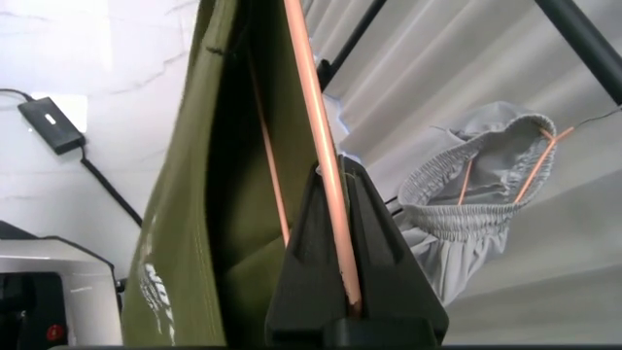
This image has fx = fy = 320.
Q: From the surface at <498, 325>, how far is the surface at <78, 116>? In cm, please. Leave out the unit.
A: 168
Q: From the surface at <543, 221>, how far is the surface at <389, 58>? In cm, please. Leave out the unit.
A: 92
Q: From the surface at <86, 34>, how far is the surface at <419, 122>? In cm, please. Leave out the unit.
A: 148
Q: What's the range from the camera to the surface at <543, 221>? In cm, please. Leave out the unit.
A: 91
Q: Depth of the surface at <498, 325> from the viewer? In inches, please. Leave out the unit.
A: 41
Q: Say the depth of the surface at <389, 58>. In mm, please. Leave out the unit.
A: 1452
